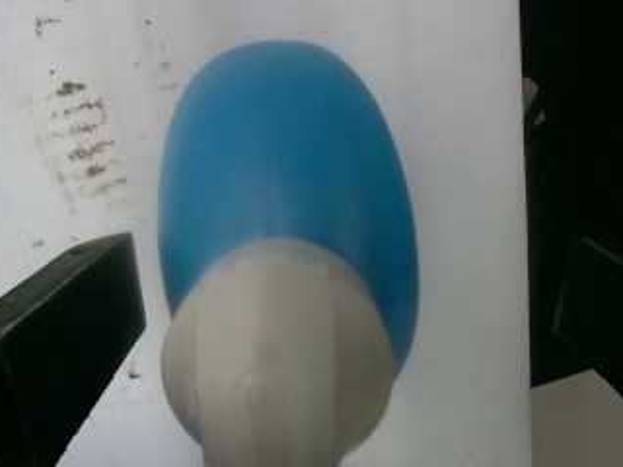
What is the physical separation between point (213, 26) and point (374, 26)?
0.082m

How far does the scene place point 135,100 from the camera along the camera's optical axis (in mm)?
227

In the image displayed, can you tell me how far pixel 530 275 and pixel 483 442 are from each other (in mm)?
165

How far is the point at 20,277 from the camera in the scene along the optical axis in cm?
25.9

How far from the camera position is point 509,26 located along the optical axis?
213mm

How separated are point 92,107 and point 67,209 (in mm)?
62

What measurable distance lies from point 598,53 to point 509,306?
0.229 metres

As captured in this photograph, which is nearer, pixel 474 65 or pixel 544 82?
pixel 474 65

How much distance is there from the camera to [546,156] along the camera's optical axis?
38.1 centimetres

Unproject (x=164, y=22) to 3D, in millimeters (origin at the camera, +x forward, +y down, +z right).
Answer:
(215, -108, -75)

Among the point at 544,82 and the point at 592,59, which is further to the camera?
the point at 544,82

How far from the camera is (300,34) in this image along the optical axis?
0.215 meters

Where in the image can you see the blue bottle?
(287, 183)

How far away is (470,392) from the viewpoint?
0.911 ft

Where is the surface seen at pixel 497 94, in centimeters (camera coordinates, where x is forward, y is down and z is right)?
(22.3, -7.3, 9.8)

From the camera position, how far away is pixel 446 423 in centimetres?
28.5

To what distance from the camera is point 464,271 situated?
0.253 meters

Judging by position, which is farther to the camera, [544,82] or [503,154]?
[544,82]
